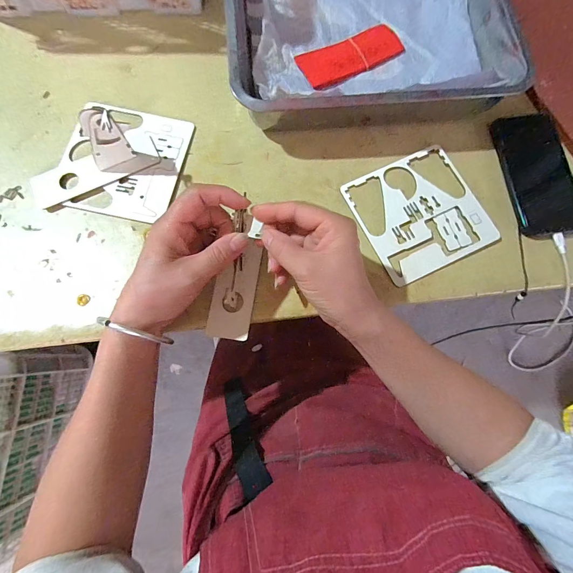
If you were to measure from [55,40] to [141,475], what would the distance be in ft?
1.845

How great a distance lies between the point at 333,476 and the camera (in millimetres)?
272

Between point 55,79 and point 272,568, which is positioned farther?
point 55,79

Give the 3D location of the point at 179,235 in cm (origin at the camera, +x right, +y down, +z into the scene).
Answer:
(-9.4, -4.5, 27.3)

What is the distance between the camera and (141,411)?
29.2 centimetres

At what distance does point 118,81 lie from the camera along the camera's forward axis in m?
0.413

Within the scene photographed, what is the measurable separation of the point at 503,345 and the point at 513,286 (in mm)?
869

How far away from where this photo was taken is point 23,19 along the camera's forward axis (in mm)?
430

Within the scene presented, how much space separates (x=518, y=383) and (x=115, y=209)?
50.74 inches

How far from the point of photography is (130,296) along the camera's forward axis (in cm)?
26.8

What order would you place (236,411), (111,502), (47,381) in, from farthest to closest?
(47,381) → (236,411) → (111,502)

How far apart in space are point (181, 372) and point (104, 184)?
2.669ft

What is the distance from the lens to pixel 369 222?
0.375m

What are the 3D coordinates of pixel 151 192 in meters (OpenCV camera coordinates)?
(-0.162, -0.112, 0.374)

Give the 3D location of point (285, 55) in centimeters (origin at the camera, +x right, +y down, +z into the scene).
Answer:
(-0.2, -30.7, 41.4)

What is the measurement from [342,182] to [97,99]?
13.21 inches

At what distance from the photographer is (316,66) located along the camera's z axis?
418 mm

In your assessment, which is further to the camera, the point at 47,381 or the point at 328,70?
the point at 47,381

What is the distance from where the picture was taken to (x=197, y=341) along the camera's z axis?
1.040 meters

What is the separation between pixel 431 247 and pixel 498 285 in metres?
0.087

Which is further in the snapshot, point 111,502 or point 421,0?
point 421,0

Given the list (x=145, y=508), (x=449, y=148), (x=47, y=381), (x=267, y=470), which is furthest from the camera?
(x=145, y=508)

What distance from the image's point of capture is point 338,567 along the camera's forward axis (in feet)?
0.671
